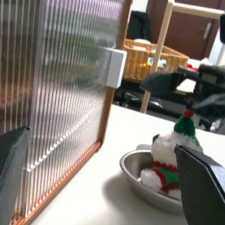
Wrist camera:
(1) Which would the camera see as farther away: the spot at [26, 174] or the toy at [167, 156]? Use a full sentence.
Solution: Seen from the camera, of the spot at [26, 174] and the toy at [167, 156] the further one is the toy at [167, 156].
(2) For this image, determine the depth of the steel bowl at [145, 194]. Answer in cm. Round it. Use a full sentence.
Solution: The range from the camera to the steel bowl at [145, 194] is 37 cm.
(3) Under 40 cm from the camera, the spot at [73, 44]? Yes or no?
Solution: yes
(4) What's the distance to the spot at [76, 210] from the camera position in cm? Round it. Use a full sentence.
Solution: The spot at [76, 210] appears at a camera distance of 33 cm.
